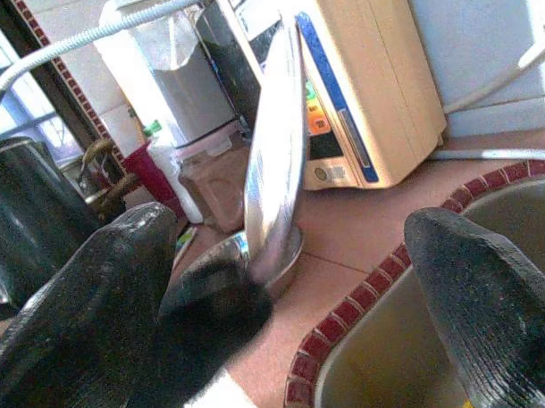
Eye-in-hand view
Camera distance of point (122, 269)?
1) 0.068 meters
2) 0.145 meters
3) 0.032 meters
1)

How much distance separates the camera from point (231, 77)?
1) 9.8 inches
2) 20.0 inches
2)

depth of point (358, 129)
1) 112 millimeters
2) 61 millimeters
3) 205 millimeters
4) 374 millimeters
4)

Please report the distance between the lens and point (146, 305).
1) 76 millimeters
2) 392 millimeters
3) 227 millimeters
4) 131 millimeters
1)

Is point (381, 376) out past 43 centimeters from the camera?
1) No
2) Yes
1)

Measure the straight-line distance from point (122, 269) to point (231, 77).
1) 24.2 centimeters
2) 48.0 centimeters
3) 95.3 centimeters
2)

